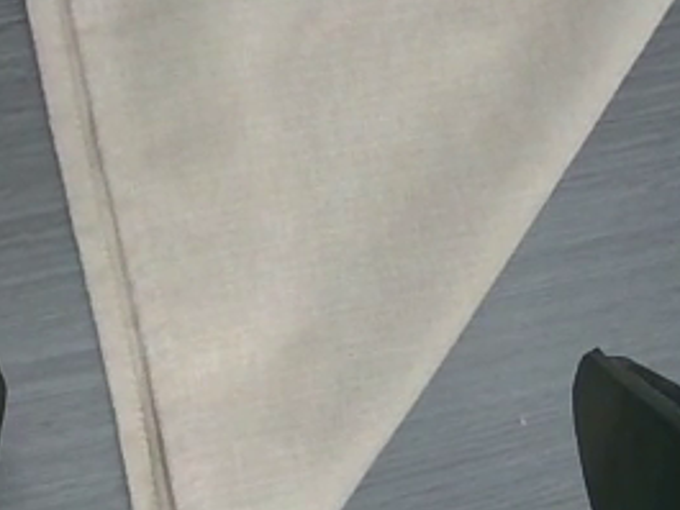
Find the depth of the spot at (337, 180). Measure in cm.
Approximately 33.2 cm.

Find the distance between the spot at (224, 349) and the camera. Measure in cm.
Estimated at 33.2 cm.

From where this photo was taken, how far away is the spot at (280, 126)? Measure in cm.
Estimated at 32.3 cm.

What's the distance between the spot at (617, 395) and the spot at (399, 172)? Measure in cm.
About 21.2 cm.

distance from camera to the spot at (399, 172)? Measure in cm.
33.7 cm or so.

